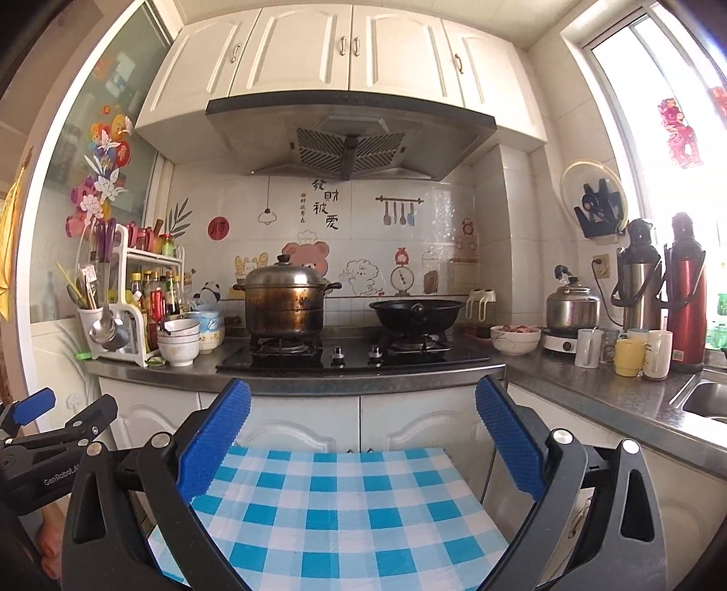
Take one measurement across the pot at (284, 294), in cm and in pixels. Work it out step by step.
Real span ≈ 26.9 cm
Edges: (244, 282), (323, 321)
Apparent span = sqrt((323 - 244)^2 + (321 - 282)^2) = 88 px
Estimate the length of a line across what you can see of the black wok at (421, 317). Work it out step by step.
Real span ≈ 25.1 cm
Edges: (378, 317), (456, 317)
Apparent span = 456 - 378 = 78 px
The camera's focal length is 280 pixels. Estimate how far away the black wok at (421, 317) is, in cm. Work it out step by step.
Depth = focal length * real span / apparent span = 280 * 25.1 / 78 = 90.1 cm
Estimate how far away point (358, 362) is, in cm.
73.7
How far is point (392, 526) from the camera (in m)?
0.373
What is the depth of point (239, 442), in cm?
60.8
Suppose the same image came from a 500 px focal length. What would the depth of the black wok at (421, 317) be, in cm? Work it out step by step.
Depth = focal length * real span / apparent span = 500 * 25.1 / 78 = 160.9 cm
